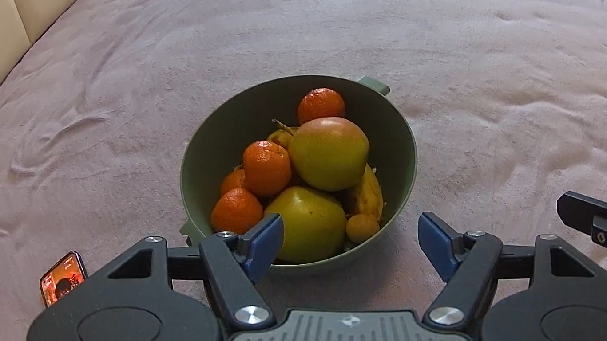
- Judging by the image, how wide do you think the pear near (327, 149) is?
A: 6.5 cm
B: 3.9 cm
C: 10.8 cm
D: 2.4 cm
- A
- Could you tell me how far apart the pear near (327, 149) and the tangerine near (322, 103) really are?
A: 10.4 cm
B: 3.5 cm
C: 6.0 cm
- C
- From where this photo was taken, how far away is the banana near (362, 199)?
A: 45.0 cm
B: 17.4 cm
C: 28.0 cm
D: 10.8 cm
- C
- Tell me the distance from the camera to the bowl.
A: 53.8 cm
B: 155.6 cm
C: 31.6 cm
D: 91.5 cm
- C
